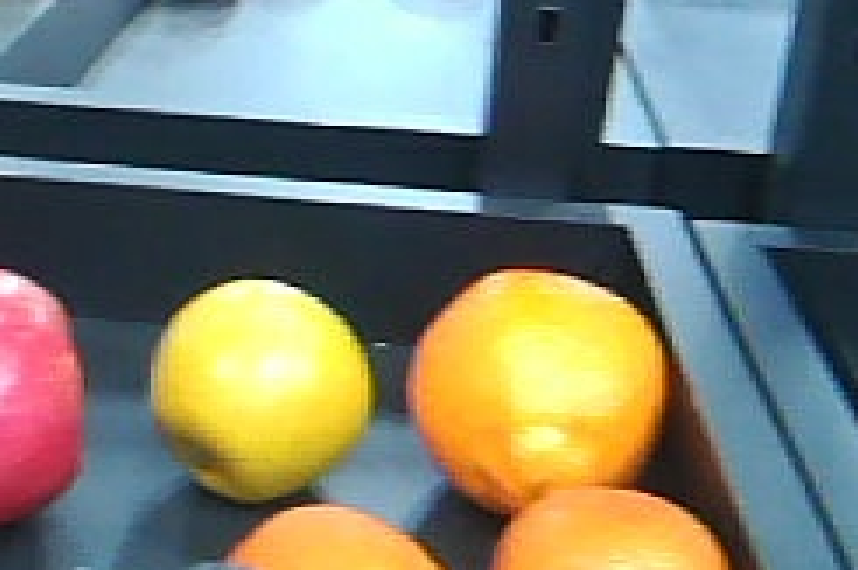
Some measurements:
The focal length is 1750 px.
Across, is the lemon at (257,389) bigger than 120 mm?
Answer:
no
If I'm looking through this camera, how far away is the lemon at (257,389)? Use a full sentence.
Answer:
The lemon at (257,389) has a depth from the camera of 632 mm.
